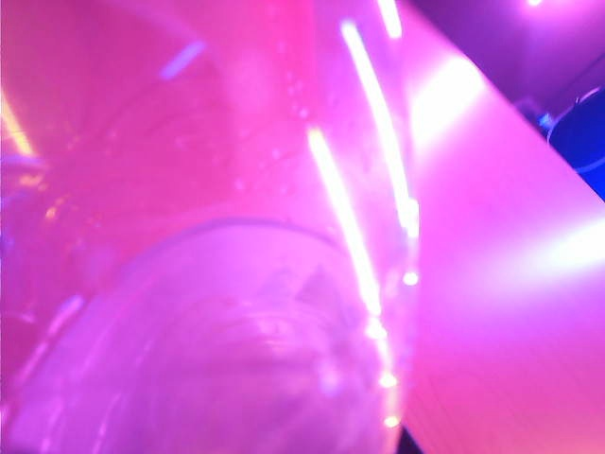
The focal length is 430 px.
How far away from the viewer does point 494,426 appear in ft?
1.001

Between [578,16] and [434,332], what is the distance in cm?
107.3

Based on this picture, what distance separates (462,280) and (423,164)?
0.128m

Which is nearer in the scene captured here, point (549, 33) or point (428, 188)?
point (428, 188)

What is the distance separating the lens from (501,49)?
3.684 ft

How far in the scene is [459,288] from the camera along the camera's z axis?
362mm

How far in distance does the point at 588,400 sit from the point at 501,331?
102mm

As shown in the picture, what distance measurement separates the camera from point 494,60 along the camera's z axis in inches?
44.78

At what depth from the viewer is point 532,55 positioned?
1.105m

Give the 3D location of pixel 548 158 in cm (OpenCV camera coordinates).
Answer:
(32.3, -9.0, 58.1)

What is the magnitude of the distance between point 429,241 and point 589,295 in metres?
0.211

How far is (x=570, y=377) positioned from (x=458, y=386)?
0.135 m

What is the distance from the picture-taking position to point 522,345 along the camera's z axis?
36.1 cm

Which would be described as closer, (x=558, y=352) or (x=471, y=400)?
(x=471, y=400)

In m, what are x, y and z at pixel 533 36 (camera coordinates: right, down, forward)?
(0.567, -0.475, 1.084)

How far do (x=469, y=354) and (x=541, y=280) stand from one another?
14.9 cm

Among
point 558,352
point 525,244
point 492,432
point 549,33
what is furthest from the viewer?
point 549,33

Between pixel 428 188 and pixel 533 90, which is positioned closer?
pixel 428 188

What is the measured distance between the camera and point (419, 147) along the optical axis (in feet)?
1.460

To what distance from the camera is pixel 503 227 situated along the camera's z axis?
440 millimetres

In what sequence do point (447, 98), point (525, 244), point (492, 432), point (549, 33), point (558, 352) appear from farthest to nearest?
point (549, 33), point (447, 98), point (525, 244), point (558, 352), point (492, 432)

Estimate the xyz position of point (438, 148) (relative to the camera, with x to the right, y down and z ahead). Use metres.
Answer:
(0.139, -0.082, 0.460)

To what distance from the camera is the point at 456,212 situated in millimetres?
415
